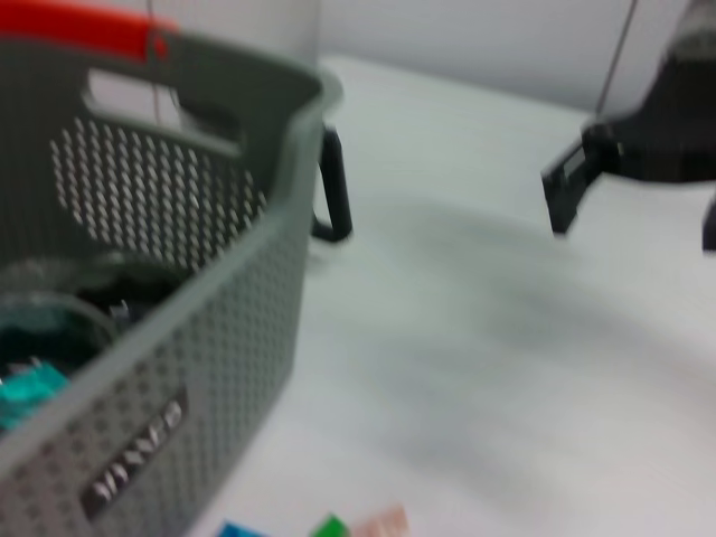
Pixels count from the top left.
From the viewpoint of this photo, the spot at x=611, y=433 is 41.8 cm away.
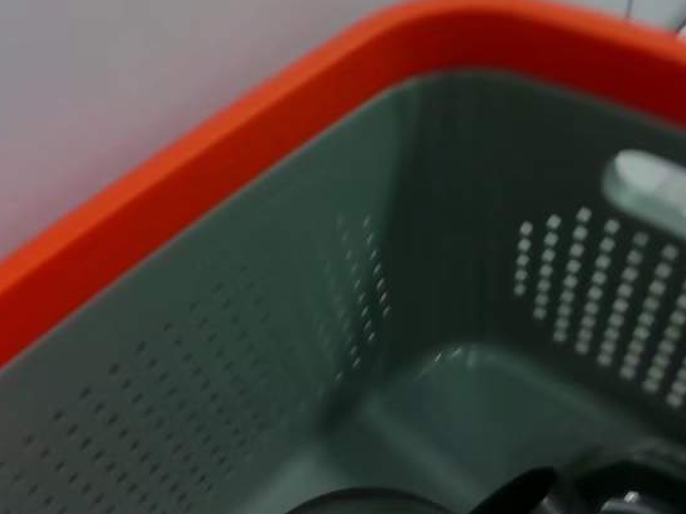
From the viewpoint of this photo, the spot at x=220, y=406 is 28.2 cm away.
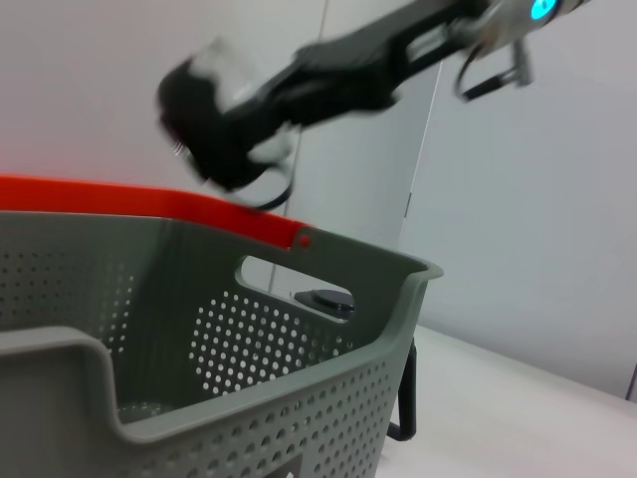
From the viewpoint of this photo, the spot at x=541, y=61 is 90.8 cm away.
